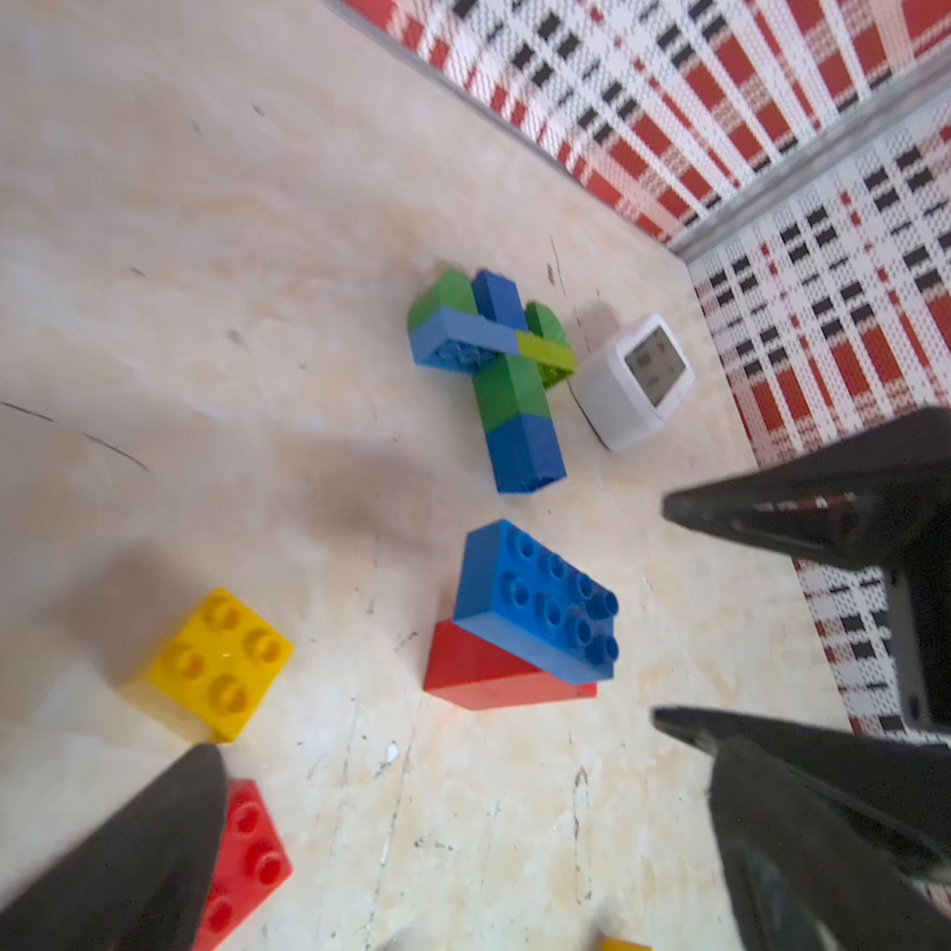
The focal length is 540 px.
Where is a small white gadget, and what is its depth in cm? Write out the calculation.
Pixel: (631, 384)
Endpoints: (608, 340), (661, 428)
Size in the image = √((661 − 608)² + (428 − 340)²) = 103 px
Actual size ≈ 7.5 cm
Distance = focal length × actual size / size in the image = 540 × 7.5 / 103 = 39.3 cm
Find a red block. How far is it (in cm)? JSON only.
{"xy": [478, 675], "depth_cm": 22.8}
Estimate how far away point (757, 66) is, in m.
0.590
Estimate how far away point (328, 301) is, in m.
0.294
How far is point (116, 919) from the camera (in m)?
0.067
